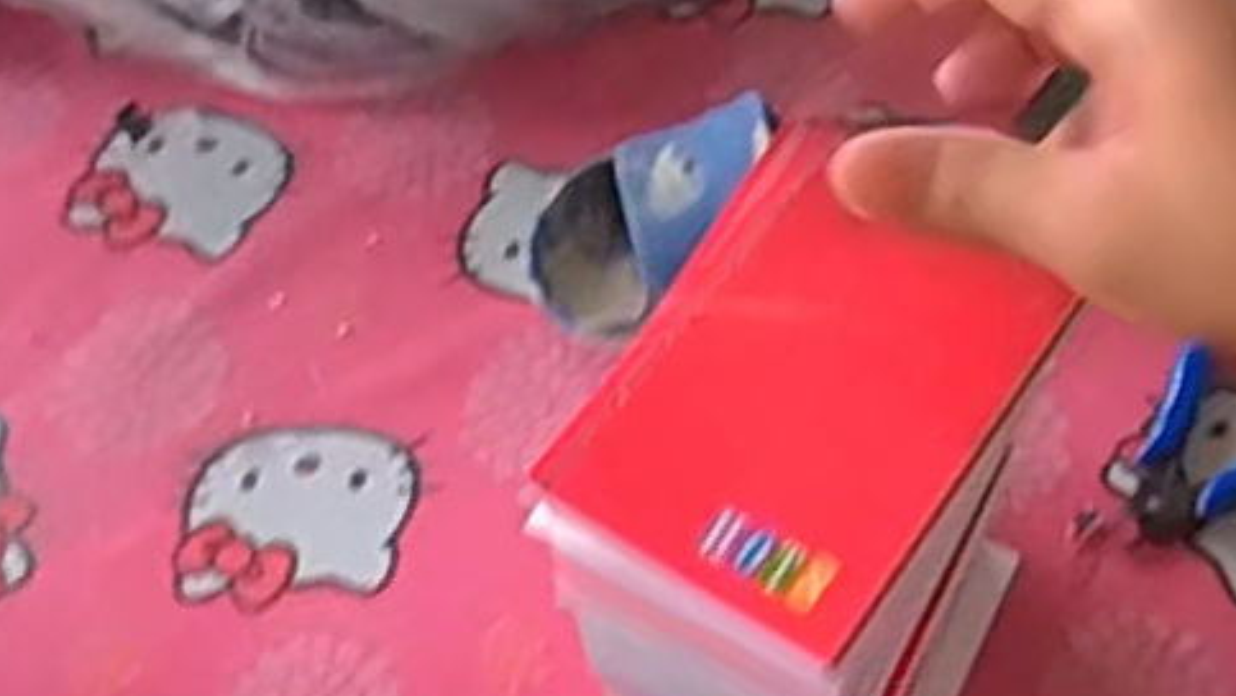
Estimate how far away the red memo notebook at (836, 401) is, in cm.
36.7
